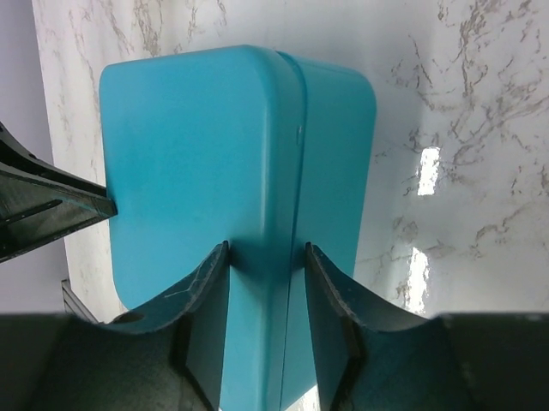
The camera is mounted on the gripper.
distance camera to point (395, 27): 14.9 centimetres
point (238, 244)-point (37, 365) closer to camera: point (37, 365)
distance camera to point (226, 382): 16.8 centimetres
